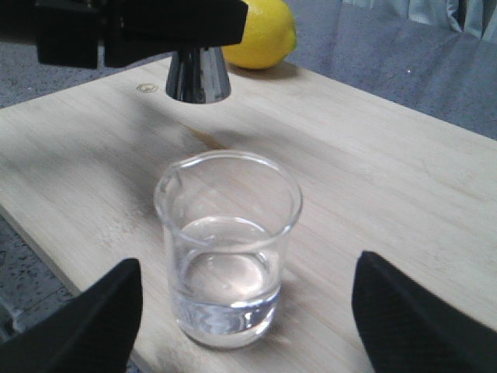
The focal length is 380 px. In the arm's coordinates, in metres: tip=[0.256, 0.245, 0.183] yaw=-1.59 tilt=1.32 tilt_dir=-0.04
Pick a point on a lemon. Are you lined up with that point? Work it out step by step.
Lemon: pixel (269, 35)
Where the gripper would land if lowered vertically: (245, 364)
Gap right in the picture ≈ 0.020 m
Gap up in the picture ≈ 0.247 m
Picture right, in the arm's axes = (cos(yaw), sin(yaw)) = (cos(-1.59), sin(-1.59)) = (-0.019, -1.000)
Picture up, in the arm's axes = (-sin(yaw), cos(yaw)) = (1.000, -0.019)
Move = gap right * picture right + gap up * picture up = 0.020 * (-0.019, -1.000) + 0.247 * (1.000, -0.019) = (0.247, -0.025) m
New position = tip + move = (0.256, 0.245) + (0.247, -0.025) = (0.503, 0.220) m
Distance to move = sqrt(0.247^2 + (-0.025)^2) = 0.248 m
Lined up (within 0.02 m)? 0.248 >= 0.02, so no
